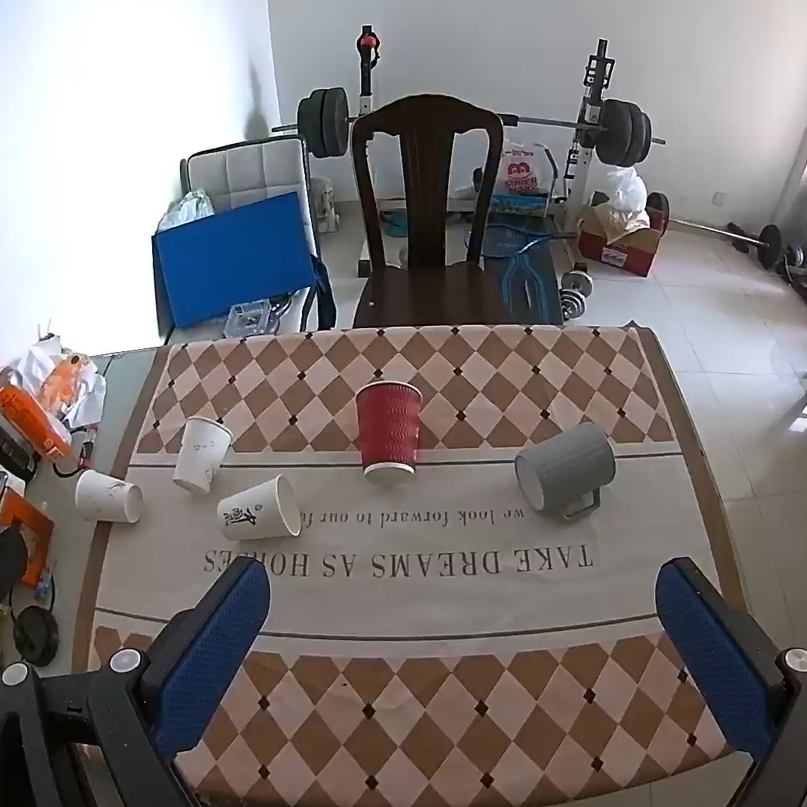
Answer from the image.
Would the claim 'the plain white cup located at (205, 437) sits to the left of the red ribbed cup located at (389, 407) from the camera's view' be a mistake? No
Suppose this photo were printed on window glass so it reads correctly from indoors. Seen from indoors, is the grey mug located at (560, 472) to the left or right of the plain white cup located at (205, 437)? Right
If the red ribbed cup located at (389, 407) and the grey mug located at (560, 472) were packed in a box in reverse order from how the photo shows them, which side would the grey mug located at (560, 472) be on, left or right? Left
